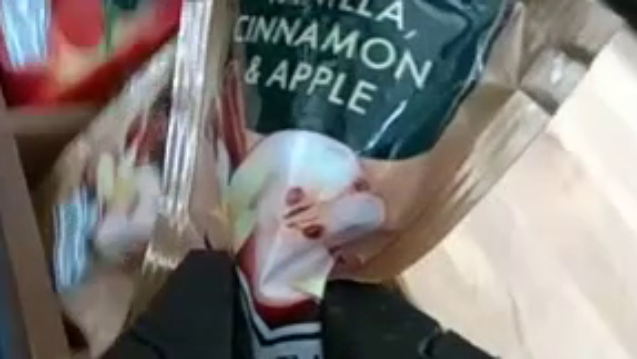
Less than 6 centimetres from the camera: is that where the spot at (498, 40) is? No
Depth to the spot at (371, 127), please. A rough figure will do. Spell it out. Nine centimetres
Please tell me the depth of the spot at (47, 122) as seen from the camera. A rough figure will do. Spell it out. Eighteen centimetres
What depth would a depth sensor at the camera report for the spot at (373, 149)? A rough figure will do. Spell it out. Nine centimetres
